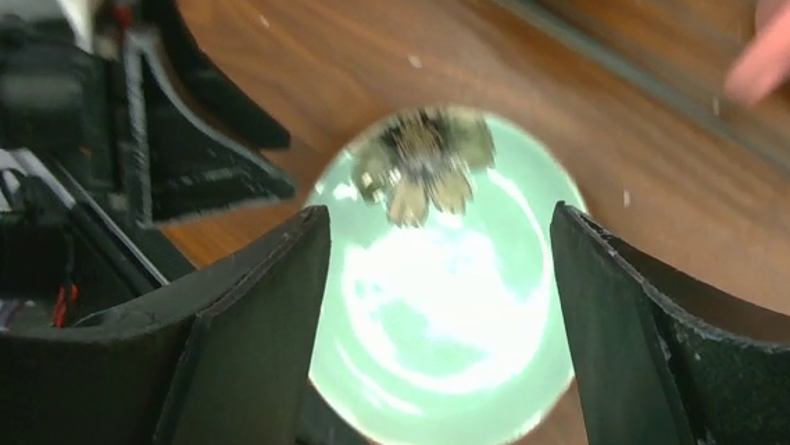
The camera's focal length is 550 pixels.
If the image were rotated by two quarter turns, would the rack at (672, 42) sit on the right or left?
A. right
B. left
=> B
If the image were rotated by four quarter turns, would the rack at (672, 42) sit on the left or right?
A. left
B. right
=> B
